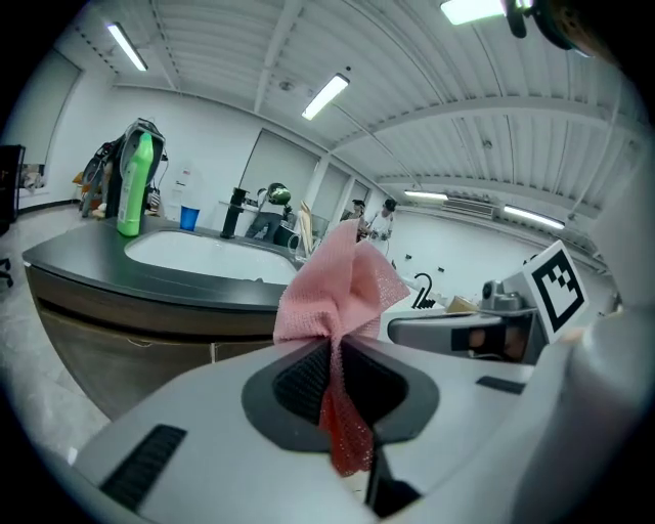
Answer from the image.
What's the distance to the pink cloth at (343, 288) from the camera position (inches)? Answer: 4.5 inches
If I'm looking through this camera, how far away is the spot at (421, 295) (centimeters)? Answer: 116.6 centimeters
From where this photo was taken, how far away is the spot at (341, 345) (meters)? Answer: 0.097 meters
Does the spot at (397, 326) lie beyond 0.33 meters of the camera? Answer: Nope
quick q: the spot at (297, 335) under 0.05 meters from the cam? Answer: Nope
